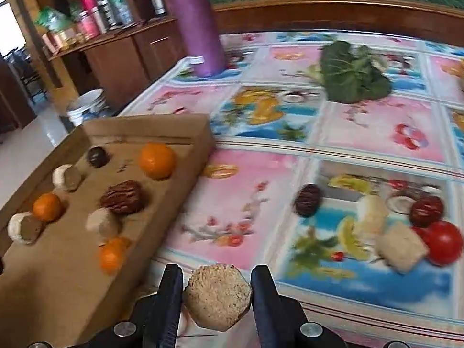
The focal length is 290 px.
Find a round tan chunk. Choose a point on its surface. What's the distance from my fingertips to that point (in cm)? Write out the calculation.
Where the fingertips would meet: pixel (216, 277), depth ≈ 12.9 cm
Round tan chunk: pixel (216, 295), depth ≈ 10.8 cm
Forward = object depth - fingertip depth = 10.8 - 12.9 = -2.1 cm
Right of the fingertips ≈ 0.0 cm
Down from the fingertips ≈ 0.1 cm
Distance = sqrt(forward^2 + right^2 + down^2) = sqrt((-2.1)^2 + 0.0^2 + 0.1^2) = 2.1 cm
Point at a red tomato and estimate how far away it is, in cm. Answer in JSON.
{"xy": [445, 242], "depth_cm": 14.3}
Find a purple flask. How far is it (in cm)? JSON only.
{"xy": [187, 1], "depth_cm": 38.3}
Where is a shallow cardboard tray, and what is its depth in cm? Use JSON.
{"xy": [51, 295], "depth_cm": 21.9}
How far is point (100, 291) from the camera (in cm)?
21.2
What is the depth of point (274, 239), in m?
0.214
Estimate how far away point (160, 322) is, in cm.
8.1
